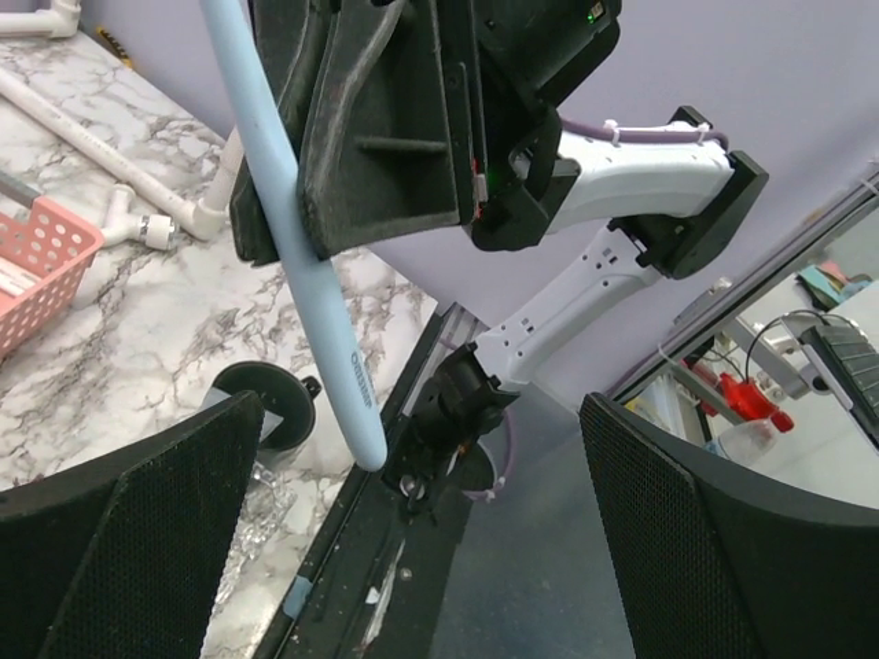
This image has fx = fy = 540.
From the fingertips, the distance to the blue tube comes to 2.0 inches.
